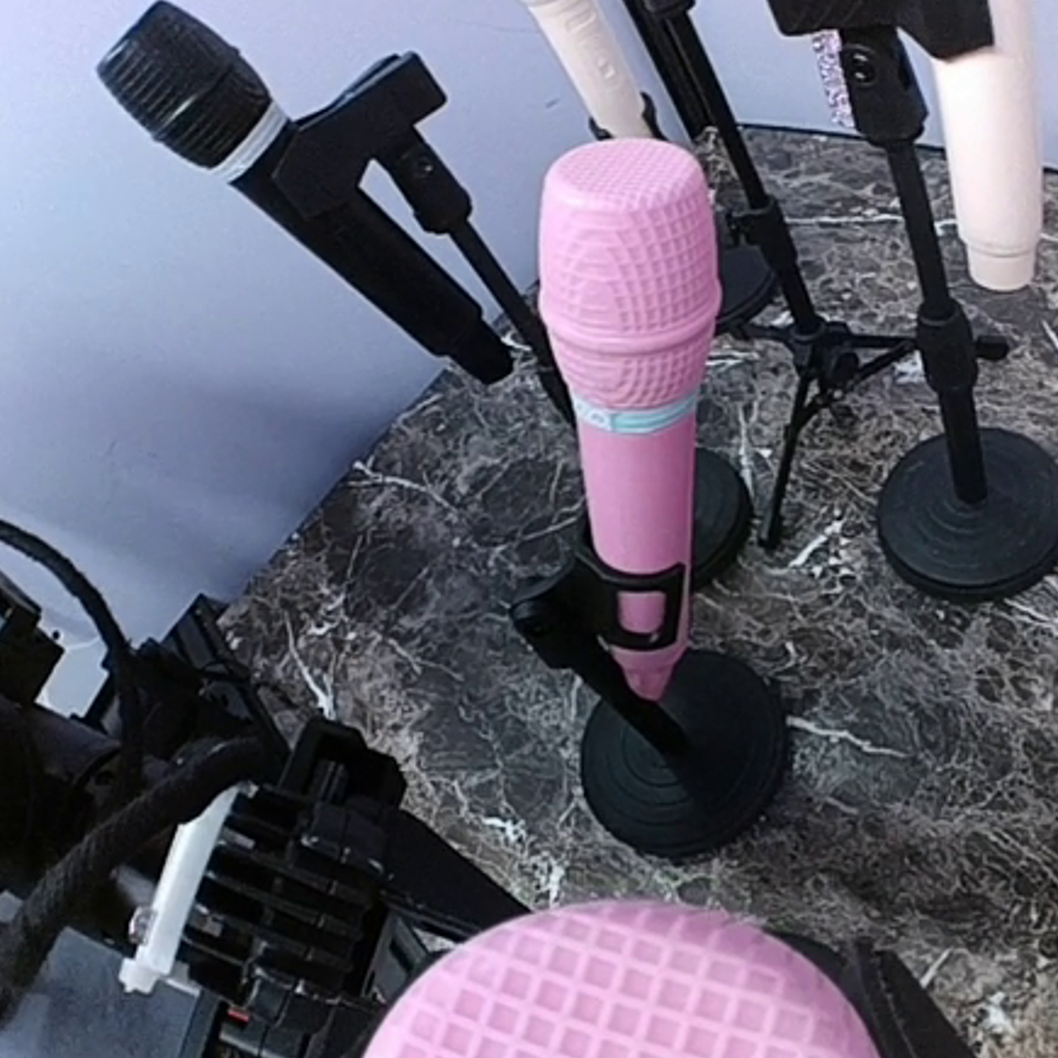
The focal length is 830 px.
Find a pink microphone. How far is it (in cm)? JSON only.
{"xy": [631, 254], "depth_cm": 17.3}
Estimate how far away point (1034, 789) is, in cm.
34.5
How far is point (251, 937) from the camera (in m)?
0.10
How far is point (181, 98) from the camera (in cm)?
22.2
